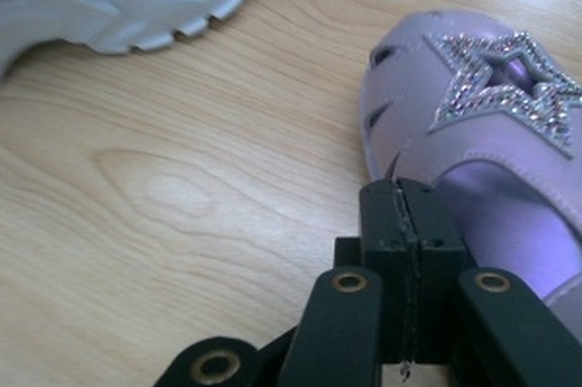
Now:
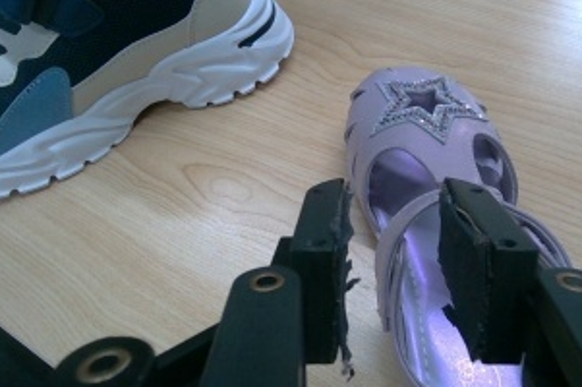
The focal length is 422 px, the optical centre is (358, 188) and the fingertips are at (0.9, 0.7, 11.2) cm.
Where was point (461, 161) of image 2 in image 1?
out of view
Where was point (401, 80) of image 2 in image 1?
[467, 35]
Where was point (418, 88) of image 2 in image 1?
[497, 50]
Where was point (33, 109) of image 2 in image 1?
out of view
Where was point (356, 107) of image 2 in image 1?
[387, 74]
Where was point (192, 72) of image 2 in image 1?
out of view
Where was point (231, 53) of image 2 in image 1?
out of view
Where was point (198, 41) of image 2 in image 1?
out of view
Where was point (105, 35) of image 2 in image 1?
out of view
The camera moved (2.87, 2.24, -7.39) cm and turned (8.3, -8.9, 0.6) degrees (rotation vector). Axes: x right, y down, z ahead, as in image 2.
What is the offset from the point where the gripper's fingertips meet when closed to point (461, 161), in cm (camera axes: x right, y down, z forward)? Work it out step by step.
Same point in image 1: out of view, so can't triangulate
Depth ≈ 14.9 cm
Right of the camera = (x - centre x) × depth / focal length = (461 - 358) × 14.9 / 422 = 3.6 cm
Down from the camera = (y - centre y) × depth / focal length = (161 - 188) × 14.9 / 422 = -1.0 cm
From the fingertips = (right, down, depth) - fingertips = (3.6, -1.0, 14.9) - (0.9, 0.7, 11.2) = (2.7, -1.7, 3.7) cm
Between the fingers? no
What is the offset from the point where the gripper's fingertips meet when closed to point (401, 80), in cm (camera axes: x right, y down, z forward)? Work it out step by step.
Same point in image 1: (467, 35)
Lens distortion: small
Without the rotation = (467, 35) rotated by (-8.3, 8.9, -0.6) degrees = (533, 94)
Disparity in x = 533 - 401 = 132 px
Pixels from centre = 533 - 358 = 175 px
Depth = (focal length × move right - pixels from centre × move ahead) / disparity = (422 × 2.87 - 175 × (-7.39)) / 132 = (1211.14 - (-1293.25)) / 132 = 2504.39 / 132 = 19.0 cm
Right of the camera = (x - centre x) × depth / focal length = (401 - 358) × 19.0 / 422 = 1.9 cm
Down from the camera = (y - centre y) × depth / focal length = (80 - 188) × 19.0 / 422 = -4.9 cm
From the fingertips = (right, down, depth) - fingertips = (1.9, -4.9, 19.0) - (0.9, 0.7, 11.2) = (1.0, -5.6, 7.8) cm
Between the fingers? no
